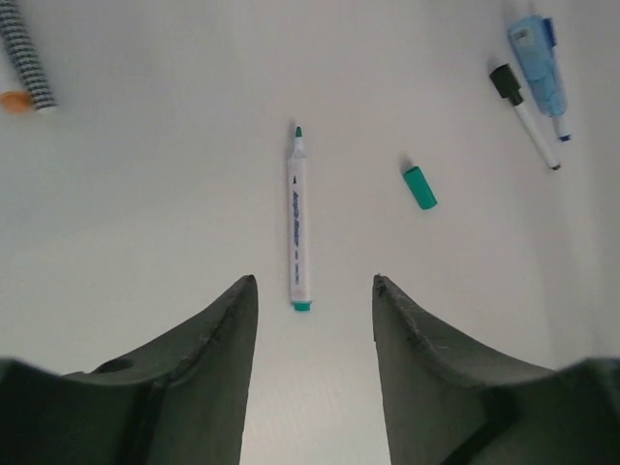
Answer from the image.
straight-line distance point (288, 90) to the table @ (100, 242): 13.8 cm
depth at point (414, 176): 28.8 cm
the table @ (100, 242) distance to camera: 21.1 cm
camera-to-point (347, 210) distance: 27.3 cm
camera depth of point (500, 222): 33.3 cm
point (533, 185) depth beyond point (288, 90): 9.5 cm
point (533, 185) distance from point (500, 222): 5.2 cm
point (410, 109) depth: 29.6 cm
